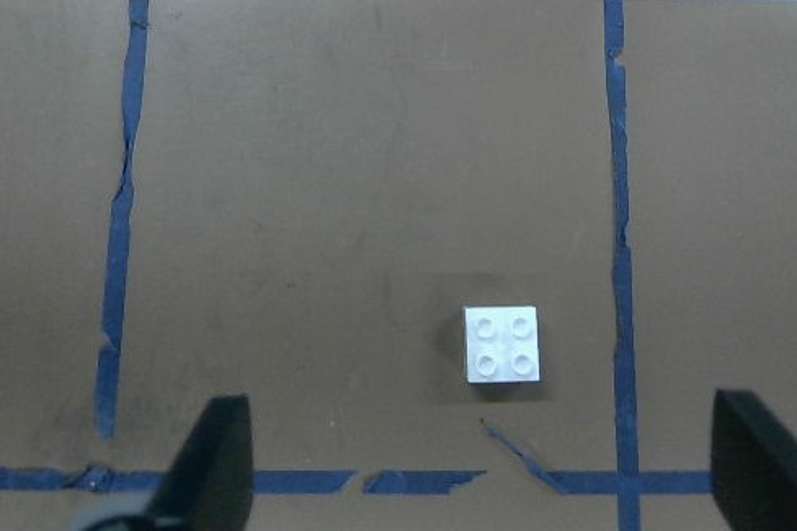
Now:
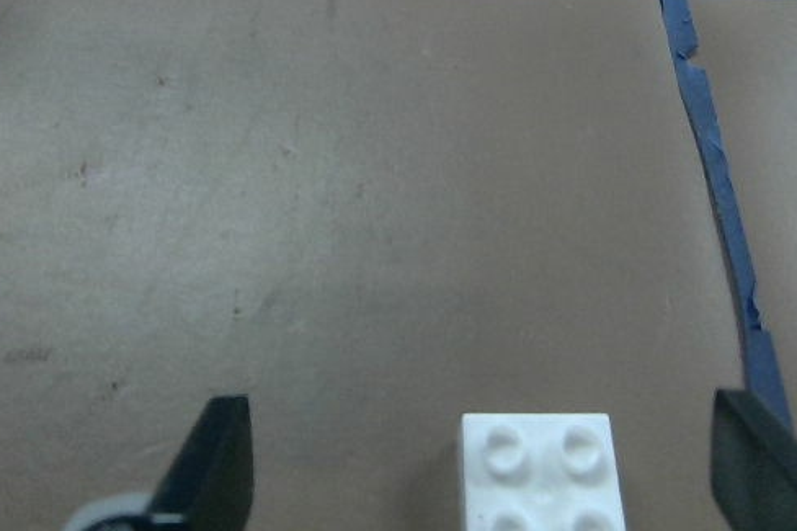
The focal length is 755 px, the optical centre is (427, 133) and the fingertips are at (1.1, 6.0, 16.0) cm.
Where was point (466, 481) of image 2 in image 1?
[467, 339]
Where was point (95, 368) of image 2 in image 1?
[278, 277]
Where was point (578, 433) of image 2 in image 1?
[520, 319]
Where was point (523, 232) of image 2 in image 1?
[500, 190]
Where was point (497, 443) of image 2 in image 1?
[482, 323]
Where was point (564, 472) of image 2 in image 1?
[512, 336]
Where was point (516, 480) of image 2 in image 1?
[490, 340]
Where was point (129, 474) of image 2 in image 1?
[304, 330]
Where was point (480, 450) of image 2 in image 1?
[474, 327]
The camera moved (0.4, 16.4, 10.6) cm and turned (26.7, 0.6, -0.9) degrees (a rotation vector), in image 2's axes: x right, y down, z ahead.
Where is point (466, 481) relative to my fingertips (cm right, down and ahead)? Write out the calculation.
Match in image 1: (467, 339)
Lens distortion: small
Without the rotation = (467, 339) rotated by (-26.7, -0.6, 0.9) degrees = (462, 812)
Shift in y = 812 - 481 = 331 px
Pixels from centre = 812 - 133 = 679 px
Depth = (focal length * move down - pixels from centre * move ahead) / shift = (755 * 16.4 - 679 * 10.6) / 331 = (12382 - 7197.4) / 331 = 5184.6 / 331 = 15.7 cm
Right of the camera = (x - centre x) * depth / focal length = (466 - 427) * 15.7 / 755 = 0.8 cm
Down from the camera = (y - centre y) * depth / focal length = (481 - 133) * 15.7 / 755 = 7.2 cm
Offset = (right, down, depth) - fingertips = (0.8, 7.2, 15.7) - (1.1, 6.0, 16.0) = (-0.3, 1.2, -0.3) cm
If I closed now, would that point be between the fingertips? maybe
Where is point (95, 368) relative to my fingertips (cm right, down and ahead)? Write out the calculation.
Match in image 1: (278, 277)
Lens distortion: small
Without the rotation = (278, 277) rotated by (-26.7, -0.6, 0.9) degrees = (227, 710)
Shift in y = 710 - 368 = 342 px
Pixels from centre = 710 - 133 = 577 px
Depth = (focal length * move down - pixels from centre * move ahead) / shift = (755 * 16.4 - 577 * 10.6) / 342 = (12382 - 6116.2) / 342 = 6265.8 / 342 = 18.3 cm
Right of the camera = (x - centre x) * depth / focal length = (95 - 427) * 18.3 / 755 = -8.0 cm
Down from the camera = (y - centre y) * depth / focal length = (368 - 133) * 18.3 / 755 = 5.7 cm
Offset = (right, down, depth) - fingertips = (-8.0, 5.7, 18.3) - (1.1, 6.0, 16.0) = (-9.1, -0.3, 2.3) cm
If I closed now, would that point be between the fingertips? no
